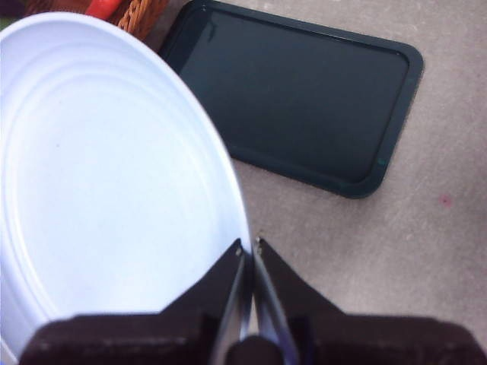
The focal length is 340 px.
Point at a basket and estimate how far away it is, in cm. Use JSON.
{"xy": [144, 15], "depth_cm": 34.9}
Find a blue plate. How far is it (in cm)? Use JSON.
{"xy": [99, 182], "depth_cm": 17.1}
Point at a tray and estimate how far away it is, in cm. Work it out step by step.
Location: (297, 95)
Opposite edges: (160, 46), (401, 129)
Size in pixels = sqrt((401 - 160)^2 + (129 - 46)^2) = 255 px
Physical size: about 27.6 cm
Depth = focal length * physical size / size in pixels = 340 * 27.6 / 255 = 36.8 cm
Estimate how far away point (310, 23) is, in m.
0.367
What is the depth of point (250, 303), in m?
0.122
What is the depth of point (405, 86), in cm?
32.6
